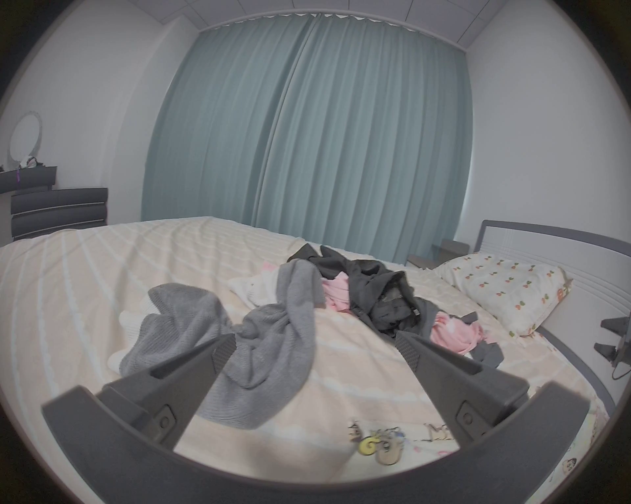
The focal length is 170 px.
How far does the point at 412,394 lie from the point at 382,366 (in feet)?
0.20

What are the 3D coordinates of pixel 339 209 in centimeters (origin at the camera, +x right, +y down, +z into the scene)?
(19.5, -32.6, 128.0)

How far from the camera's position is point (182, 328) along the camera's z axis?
0.477 ft

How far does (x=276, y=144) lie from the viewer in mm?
1206

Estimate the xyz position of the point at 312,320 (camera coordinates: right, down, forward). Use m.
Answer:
(-0.002, 0.100, 0.237)

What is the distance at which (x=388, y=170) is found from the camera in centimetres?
115.8

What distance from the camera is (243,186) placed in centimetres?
131.2

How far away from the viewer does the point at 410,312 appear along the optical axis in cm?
26.8

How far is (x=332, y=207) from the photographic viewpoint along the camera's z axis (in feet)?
4.21

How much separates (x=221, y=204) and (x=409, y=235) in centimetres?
165.0

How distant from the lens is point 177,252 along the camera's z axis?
16.73 inches

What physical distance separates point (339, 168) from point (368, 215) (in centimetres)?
42.7

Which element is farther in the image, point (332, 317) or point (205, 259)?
point (205, 259)

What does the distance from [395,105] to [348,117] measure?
1.389ft

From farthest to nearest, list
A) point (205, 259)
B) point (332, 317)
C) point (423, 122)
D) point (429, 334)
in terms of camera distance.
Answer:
point (423, 122) > point (205, 259) > point (332, 317) > point (429, 334)

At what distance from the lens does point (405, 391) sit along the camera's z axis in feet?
0.56

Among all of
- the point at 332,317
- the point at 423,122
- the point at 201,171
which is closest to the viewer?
the point at 332,317

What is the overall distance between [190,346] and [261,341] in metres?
0.08

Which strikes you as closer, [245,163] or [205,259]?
[205,259]

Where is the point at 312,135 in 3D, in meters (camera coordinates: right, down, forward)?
(-0.017, -0.910, 1.172)

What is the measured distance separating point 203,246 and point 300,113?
4.206ft

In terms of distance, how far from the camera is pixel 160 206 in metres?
1.46

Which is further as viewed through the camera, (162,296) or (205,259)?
(205,259)
